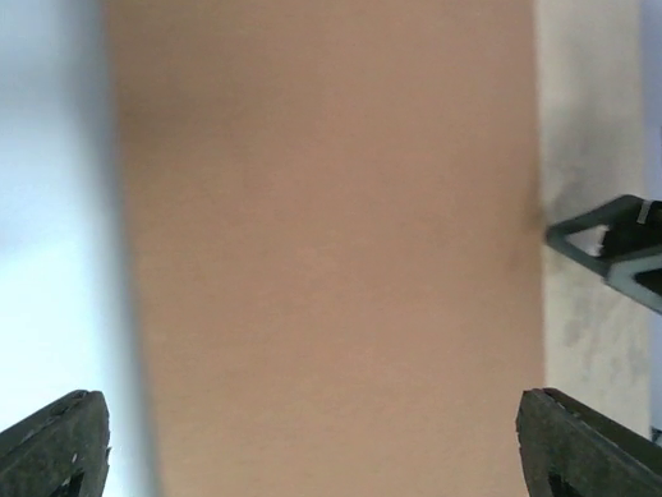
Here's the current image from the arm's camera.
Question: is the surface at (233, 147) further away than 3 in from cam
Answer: yes

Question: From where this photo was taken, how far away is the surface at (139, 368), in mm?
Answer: 159 mm

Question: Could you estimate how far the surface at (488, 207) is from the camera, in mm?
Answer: 308 mm

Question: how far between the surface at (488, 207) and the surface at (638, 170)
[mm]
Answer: 316 mm

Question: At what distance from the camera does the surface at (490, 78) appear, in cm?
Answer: 30.8 cm

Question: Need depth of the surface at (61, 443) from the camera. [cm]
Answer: 7.7 cm

